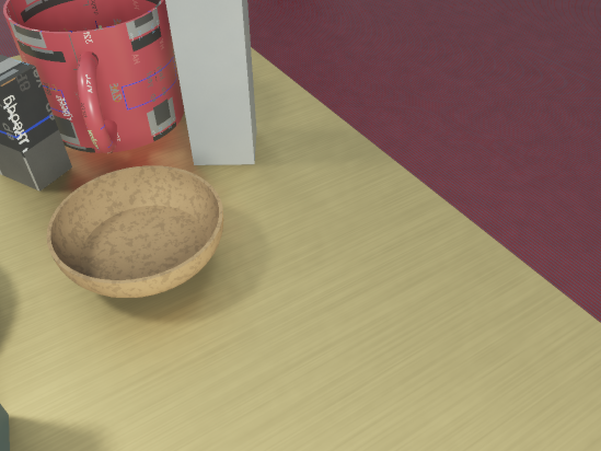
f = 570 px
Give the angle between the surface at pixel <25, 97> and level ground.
90 deg

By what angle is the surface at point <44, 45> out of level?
89 deg

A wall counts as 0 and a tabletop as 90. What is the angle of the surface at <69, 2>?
1 deg

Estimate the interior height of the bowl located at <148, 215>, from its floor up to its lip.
2.0 cm

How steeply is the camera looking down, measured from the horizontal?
43 deg

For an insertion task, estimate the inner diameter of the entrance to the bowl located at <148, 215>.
8.3 cm

